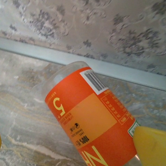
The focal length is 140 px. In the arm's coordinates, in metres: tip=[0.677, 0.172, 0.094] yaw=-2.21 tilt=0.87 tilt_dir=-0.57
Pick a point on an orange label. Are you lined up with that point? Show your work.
Orange label: at (92, 121)
Spot straight below the gripper: (69, 135)
Offset right in the picture ≈ 0.020 m
Offset up in the picture ≈ 0.010 m
Picture right, in the arm's axes = (cos(yaw), sin(yaw)) = (cos(-2.21), sin(-2.21)) = (-0.597, -0.803)
Picture up, in the arm's axes = (-sin(yaw), cos(yaw)) = (0.803, -0.597)
Move = offset right · picture right + offset up · picture up = 0.020 · (-0.597, -0.803) + 0.010 · (0.803, -0.597) = (-0.004, -0.022) m
Target = tip + move = (0.677, 0.172) + (-0.004, -0.022) = (0.673, 0.150) m
Distance to move = √((-0.004)² + (-0.022)²) = 0.022 m
Lined up (within 0.02 m)? 0.022 ≥ 0.02, so no
